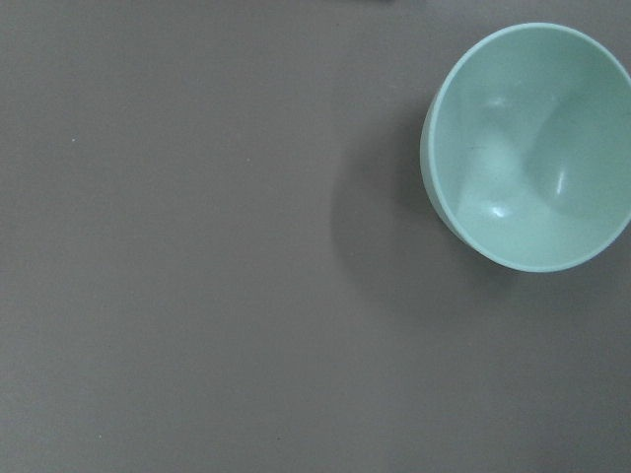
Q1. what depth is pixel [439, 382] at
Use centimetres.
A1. About 30.4 cm

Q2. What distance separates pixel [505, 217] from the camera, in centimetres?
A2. About 29.9 cm

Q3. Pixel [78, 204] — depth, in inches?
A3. About 10.3 in

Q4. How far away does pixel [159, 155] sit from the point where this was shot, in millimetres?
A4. About 267 mm

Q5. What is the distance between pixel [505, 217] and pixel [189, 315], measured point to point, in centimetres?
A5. About 20.9 cm

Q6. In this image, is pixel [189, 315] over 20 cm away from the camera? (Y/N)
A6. Y

